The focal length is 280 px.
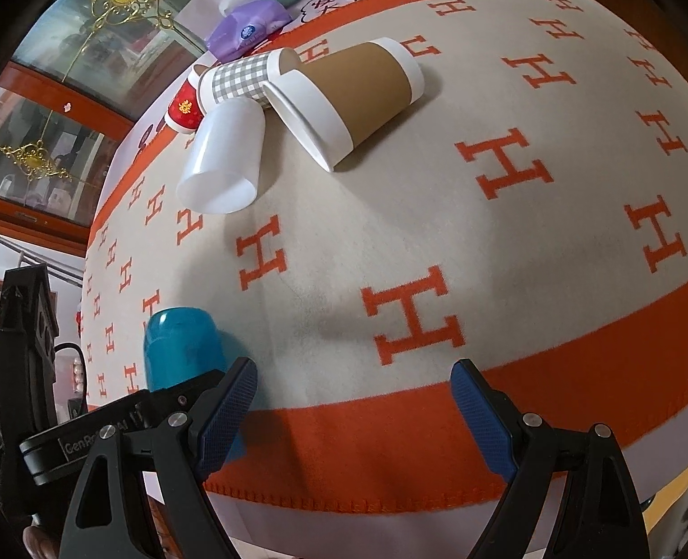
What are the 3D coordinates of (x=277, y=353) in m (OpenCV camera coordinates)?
(-0.044, 0.048, 0.174)

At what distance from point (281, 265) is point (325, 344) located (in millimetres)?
62

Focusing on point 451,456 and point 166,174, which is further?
point 166,174

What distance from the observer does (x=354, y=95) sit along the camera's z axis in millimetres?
129

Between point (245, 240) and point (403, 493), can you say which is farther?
point (245, 240)

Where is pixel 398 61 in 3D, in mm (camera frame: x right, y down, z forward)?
(31, -132, 126)

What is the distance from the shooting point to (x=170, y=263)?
25.2 centimetres

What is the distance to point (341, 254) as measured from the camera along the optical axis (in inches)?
6.60

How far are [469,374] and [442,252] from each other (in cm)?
7.0

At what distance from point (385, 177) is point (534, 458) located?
16.4 cm

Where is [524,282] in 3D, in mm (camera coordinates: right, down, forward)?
(93, 1, 121)

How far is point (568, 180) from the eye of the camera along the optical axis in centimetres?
11.6

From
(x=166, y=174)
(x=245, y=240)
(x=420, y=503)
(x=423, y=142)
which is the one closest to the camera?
(x=420, y=503)

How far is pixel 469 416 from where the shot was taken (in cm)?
9.1

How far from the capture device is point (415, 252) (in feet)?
0.49

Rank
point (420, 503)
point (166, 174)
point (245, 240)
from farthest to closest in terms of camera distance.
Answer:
1. point (166, 174)
2. point (245, 240)
3. point (420, 503)

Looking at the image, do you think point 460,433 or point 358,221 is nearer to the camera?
point 460,433

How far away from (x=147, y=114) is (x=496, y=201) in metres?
0.83

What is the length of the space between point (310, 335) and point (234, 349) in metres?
0.07

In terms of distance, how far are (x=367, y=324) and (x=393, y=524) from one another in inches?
5.14

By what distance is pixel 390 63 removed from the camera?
4.95 inches

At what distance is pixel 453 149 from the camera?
5.93 inches

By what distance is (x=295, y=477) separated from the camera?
0.15m
